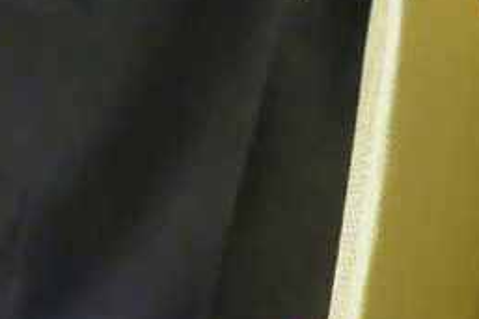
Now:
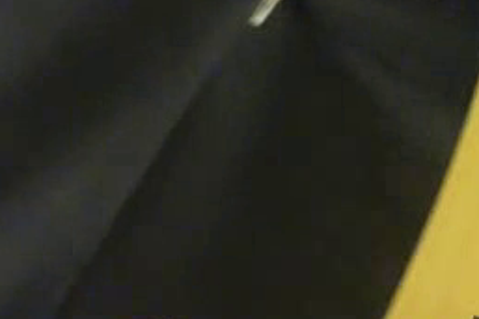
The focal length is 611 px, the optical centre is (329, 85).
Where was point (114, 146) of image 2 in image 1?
[219, 143]
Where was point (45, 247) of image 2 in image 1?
[192, 245]
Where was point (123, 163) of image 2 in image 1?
[233, 155]
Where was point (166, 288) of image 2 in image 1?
[308, 251]
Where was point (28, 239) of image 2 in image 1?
[176, 243]
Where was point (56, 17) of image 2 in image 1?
[127, 52]
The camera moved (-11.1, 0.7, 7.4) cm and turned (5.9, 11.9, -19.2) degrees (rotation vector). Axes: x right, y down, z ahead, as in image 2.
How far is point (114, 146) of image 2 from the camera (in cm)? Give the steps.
In image 1: (219, 143)
Lens distortion: too large to triangulate
Estimated depth ≈ 87.5 cm
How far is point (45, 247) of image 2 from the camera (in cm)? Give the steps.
In image 1: (192, 245)
Lens distortion: too large to triangulate
Estimated depth ≈ 79.4 cm
